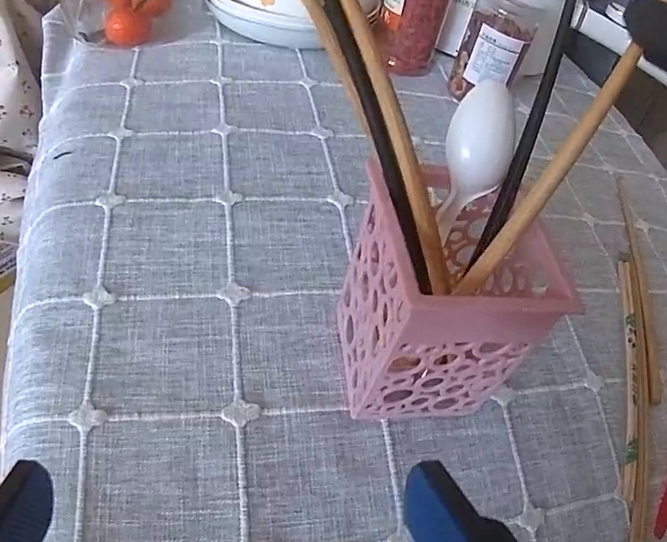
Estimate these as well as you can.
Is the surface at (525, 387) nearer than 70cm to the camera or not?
Yes.
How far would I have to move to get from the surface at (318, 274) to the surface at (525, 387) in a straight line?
I get 13.7cm.
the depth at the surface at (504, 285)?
About 23.3cm from the camera.
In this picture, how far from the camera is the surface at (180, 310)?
26.1cm or so.
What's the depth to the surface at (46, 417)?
Close to 20.9cm.
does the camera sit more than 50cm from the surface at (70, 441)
No.
